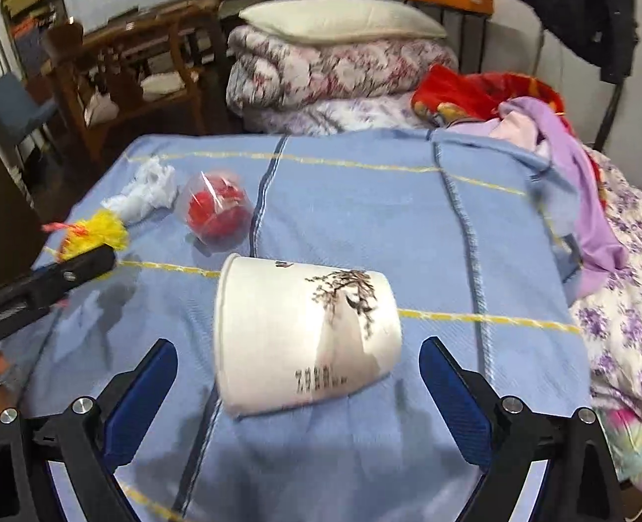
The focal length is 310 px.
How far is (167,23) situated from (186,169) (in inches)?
26.41

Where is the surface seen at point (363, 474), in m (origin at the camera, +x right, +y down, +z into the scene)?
(0.021, 0.099, 0.116)

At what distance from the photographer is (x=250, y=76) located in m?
0.830

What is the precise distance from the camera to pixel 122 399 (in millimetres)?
67

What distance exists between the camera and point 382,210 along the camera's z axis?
0.234 m

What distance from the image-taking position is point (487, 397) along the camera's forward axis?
7.3 cm

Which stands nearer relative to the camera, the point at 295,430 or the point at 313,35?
the point at 295,430

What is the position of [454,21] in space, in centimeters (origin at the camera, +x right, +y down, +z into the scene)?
(67.1, -114.1, 102.6)

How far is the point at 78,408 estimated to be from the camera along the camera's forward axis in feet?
0.184

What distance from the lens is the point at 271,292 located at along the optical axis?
136 millimetres

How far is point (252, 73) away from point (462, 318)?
887 mm

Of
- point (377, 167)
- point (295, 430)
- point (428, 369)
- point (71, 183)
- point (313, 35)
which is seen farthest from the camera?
point (71, 183)

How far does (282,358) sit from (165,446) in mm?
92

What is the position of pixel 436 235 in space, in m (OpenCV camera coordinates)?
(0.085, -0.018, 0.213)

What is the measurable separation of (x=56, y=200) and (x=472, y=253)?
1.912 meters

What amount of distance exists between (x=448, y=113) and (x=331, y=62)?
1.196 feet

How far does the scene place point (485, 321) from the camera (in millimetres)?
168

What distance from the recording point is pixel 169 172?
23.7cm

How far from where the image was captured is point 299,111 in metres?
0.782

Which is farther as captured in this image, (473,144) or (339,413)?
(473,144)

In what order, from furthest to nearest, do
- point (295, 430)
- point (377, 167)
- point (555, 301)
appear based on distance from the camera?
point (377, 167)
point (555, 301)
point (295, 430)

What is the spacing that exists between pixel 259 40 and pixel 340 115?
0.386 meters

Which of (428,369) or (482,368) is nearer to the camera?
(428,369)
